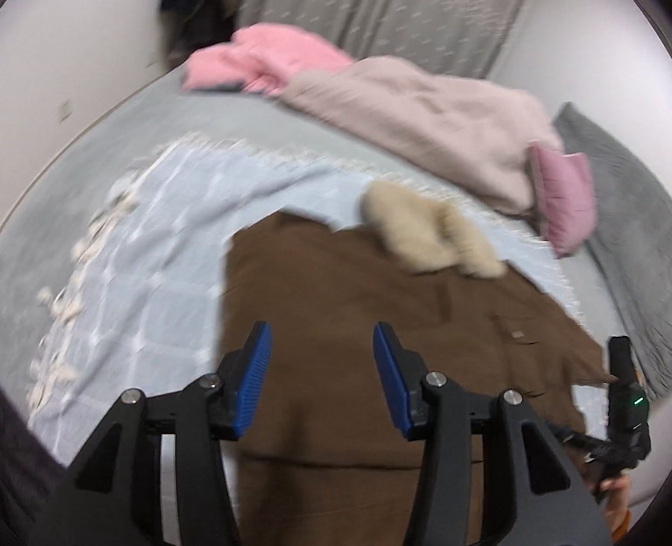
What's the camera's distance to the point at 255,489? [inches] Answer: around 5.9 inches
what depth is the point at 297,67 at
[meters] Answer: around 0.608 meters
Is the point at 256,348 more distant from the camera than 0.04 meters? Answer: yes
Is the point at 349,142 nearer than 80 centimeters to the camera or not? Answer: yes
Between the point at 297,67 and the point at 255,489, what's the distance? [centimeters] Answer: around 87.9 centimeters
